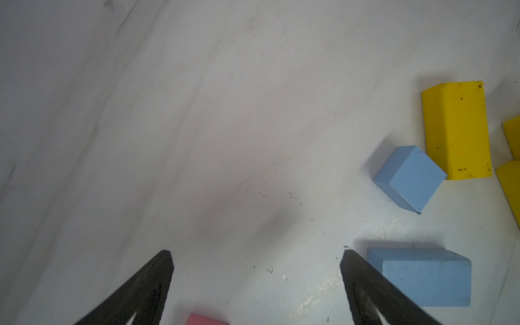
**Question:** Tell me: which way should the gripper move sideways to line up with the small blue cube seen at column 410, row 177, left or right?
A: right
B: left
**Answer:** A

**Question:** Which lateral direction should the end effector move to get clear of the long blue block seen at column 430, row 274?
A: left
B: right
**Answer:** A

**Question:** In the image, should the small blue cube seen at column 410, row 177 move up or down to reach the long blue block seen at column 430, row 274?
A: up
B: down
**Answer:** B

